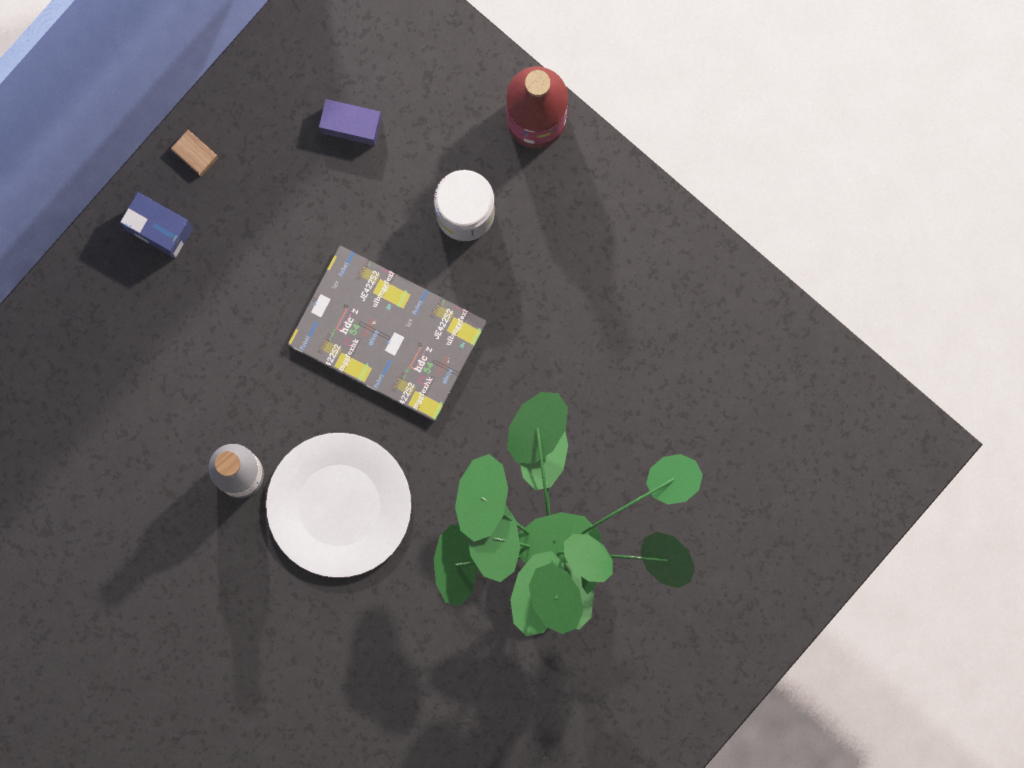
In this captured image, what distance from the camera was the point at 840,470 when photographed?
16.889ft

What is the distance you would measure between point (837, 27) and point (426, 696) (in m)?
1.38

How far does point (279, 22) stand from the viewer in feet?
17.04

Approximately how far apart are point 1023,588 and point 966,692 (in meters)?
0.17

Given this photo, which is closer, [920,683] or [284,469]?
[284,469]

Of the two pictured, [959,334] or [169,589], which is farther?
[959,334]

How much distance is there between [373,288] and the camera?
514.4cm

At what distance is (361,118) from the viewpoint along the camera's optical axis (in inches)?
201.89

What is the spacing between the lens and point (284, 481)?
202.10 inches

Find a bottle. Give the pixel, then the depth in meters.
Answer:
(536, 107), 4.955 meters

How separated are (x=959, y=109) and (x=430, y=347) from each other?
46.11 inches

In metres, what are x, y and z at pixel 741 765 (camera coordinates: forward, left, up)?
(5.876, -0.333, -0.553)

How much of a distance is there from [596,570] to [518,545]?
0.12 metres

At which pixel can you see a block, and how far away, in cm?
(350, 122), 512.8 cm

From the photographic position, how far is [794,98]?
5955 mm

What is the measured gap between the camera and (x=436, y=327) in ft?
16.86

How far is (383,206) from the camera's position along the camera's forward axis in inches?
203.74

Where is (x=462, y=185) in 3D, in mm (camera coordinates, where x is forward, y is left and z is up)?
(5028, 61, 246)
